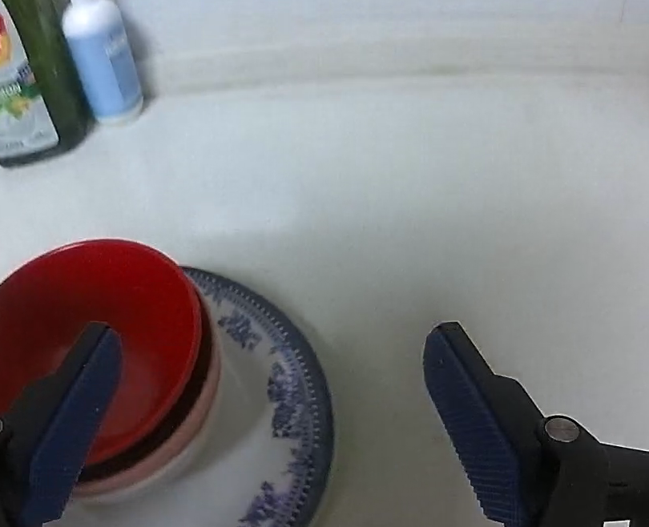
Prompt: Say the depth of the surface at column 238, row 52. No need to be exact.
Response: The surface at column 238, row 52 sits about 46 centimeters away.

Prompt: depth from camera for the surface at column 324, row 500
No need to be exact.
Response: I'd estimate 24 centimeters.

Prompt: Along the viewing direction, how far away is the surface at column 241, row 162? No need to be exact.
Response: That's 41 centimeters.

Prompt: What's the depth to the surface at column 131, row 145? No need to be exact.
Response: That's 43 centimeters.

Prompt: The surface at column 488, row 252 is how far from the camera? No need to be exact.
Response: Looks like 34 centimeters.

